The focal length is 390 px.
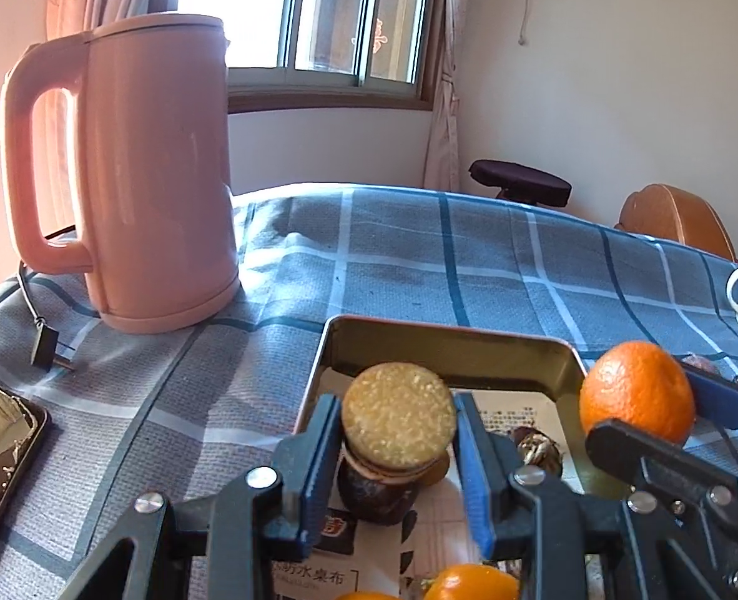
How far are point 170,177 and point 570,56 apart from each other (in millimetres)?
2567

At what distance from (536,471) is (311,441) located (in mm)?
55

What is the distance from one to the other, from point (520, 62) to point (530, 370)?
8.325ft

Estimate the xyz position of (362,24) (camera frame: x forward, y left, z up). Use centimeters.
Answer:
(147.2, 5.5, 130.7)

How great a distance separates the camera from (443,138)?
2.223m

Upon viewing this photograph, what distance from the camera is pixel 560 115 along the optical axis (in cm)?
201.7

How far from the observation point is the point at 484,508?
0.225ft

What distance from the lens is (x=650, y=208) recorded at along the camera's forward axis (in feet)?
4.405

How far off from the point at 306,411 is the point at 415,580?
89mm

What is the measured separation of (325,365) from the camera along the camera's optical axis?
0.707ft

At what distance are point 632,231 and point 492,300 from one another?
1774 mm

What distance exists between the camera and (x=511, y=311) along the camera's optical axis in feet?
1.066

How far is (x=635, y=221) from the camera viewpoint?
61.55 inches

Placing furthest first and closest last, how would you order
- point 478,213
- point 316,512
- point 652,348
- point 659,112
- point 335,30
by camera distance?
point 659,112 → point 335,30 → point 478,213 → point 652,348 → point 316,512

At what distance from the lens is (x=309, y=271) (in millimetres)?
335

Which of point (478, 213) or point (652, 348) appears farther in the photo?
point (478, 213)

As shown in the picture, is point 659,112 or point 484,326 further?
point 659,112

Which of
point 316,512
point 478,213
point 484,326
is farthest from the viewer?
point 478,213

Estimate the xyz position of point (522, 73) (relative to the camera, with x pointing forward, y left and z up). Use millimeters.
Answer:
(2019, -971, 1487)

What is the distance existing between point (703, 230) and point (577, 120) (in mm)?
1327

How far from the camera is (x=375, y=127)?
1.755m

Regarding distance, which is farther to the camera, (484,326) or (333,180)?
(333,180)

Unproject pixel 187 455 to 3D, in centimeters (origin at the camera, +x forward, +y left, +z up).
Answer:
(17.2, 9.6, -8.0)
